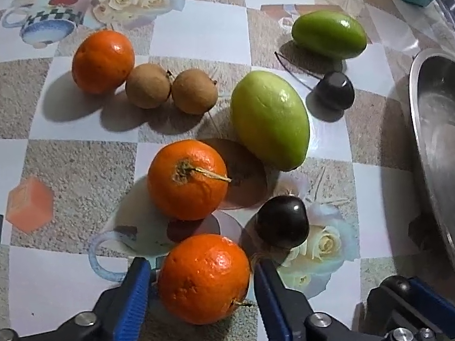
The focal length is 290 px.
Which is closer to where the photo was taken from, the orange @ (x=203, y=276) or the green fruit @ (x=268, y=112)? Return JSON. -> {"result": "orange"}
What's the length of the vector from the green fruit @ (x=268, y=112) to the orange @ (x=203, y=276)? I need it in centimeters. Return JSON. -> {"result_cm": 7.9}
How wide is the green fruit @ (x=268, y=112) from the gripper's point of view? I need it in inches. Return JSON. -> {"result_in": 1.9}
